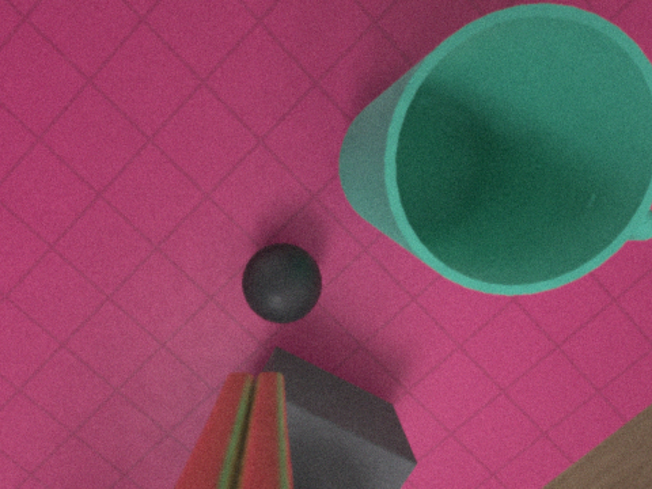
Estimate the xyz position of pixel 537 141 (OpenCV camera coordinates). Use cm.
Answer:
(8.6, -4.2, 16.6)

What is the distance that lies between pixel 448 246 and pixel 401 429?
11.5 centimetres

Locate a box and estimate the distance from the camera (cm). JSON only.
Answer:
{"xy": [340, 431], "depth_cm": 19.2}

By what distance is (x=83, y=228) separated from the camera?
0.21m

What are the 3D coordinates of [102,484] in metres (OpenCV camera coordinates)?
(-0.147, 0.158, 0.245)

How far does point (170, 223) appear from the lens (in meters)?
0.22

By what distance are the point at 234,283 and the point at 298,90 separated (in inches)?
4.50

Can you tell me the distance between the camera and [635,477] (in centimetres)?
116.9

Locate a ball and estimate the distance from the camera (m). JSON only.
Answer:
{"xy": [281, 283], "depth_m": 0.185}

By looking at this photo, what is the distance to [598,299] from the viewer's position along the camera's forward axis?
24.7 cm

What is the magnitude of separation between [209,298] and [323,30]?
6.34 inches

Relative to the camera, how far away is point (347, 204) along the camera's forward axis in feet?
0.73

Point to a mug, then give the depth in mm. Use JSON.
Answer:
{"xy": [515, 151], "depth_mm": 183}

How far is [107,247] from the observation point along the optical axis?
216 mm

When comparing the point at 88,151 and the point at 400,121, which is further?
the point at 88,151

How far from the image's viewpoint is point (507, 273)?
0.13 meters

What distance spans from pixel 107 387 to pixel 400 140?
0.23 meters

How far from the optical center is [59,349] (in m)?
0.23
